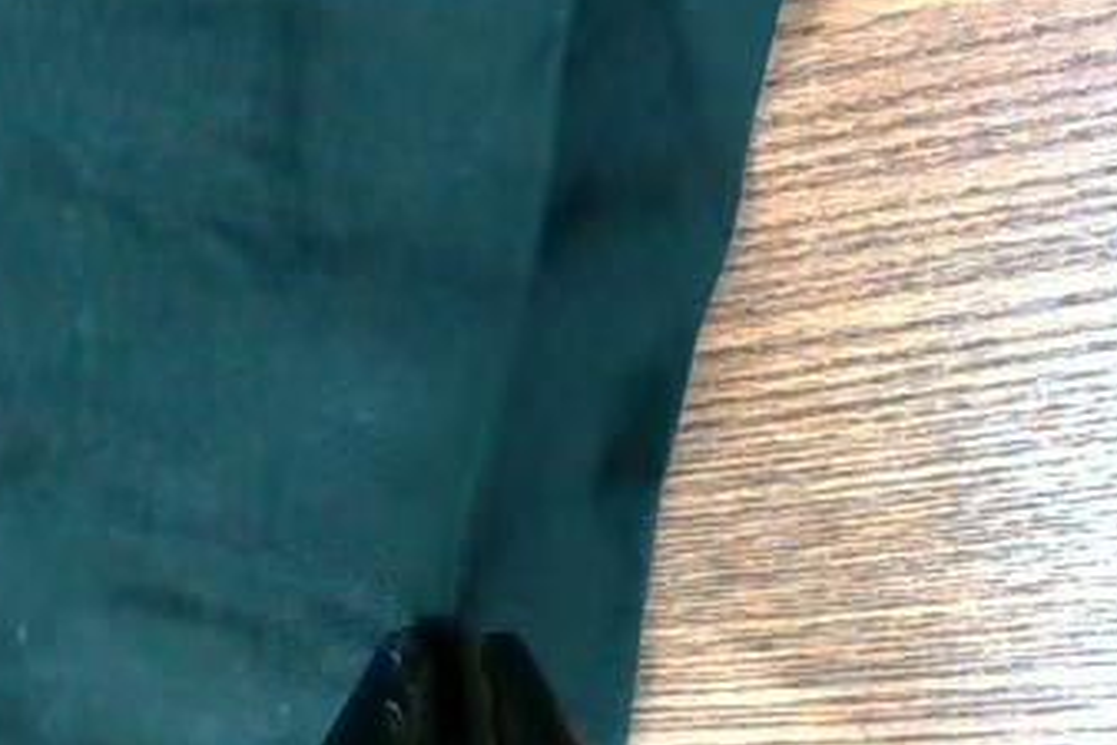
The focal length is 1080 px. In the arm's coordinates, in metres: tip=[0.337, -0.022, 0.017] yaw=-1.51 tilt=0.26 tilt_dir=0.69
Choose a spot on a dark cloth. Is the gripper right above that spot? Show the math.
Dark cloth: pixel (94, 71)
Where the gripper would land: (510, 536)
Offset right in the image ≈ -0.048 m
Offset up in the image ≈ 0.052 m
Image right, in the arm's axes = (cos(yaw), sin(yaw)) = (cos(-1.51), sin(-1.51)) = (0.061, -0.998)
Image up, in the arm's axes = (-sin(yaw), cos(yaw)) = (0.998, 0.061)
Move = offset right × image right + offset up × image up = -0.048 × (0.061, -0.998) + 0.052 × (0.998, 0.061) = (0.049, 0.051) m
Goal = tip + move = (0.337, -0.022) + (0.049, 0.051) = (0.386, 0.029) m
Distance to move = √(0.049² + 0.051²) = 0.071 m
Lined up (within 0.02 m)? 0.071 ≥ 0.02, so no
